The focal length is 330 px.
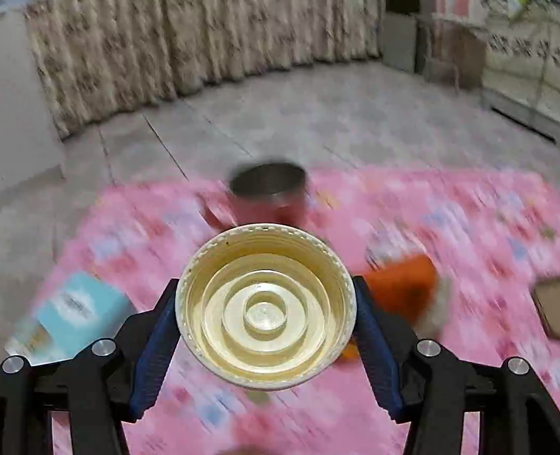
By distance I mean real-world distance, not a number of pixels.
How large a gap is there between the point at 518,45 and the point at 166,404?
7.506 ft

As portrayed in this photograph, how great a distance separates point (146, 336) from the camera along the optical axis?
79 mm

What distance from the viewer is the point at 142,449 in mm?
183

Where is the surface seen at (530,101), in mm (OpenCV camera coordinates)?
(1576, -740, 1483)

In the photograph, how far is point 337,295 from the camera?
0.109 meters

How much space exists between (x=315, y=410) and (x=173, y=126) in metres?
1.780

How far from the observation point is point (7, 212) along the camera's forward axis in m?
1.189

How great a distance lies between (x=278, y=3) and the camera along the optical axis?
2.018 meters

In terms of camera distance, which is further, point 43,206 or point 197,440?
point 43,206

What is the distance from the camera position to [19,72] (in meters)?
0.988

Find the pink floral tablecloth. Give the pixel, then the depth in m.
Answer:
[362, 449], 0.183 m

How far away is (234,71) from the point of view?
2.206 meters

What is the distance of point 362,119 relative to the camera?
1.672m

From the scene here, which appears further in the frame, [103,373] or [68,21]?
[68,21]

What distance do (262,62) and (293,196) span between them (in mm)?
2341

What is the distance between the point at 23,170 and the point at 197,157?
0.923 m

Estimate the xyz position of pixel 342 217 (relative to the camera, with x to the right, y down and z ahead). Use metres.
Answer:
(0.069, -0.011, 0.362)

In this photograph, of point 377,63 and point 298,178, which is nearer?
point 298,178
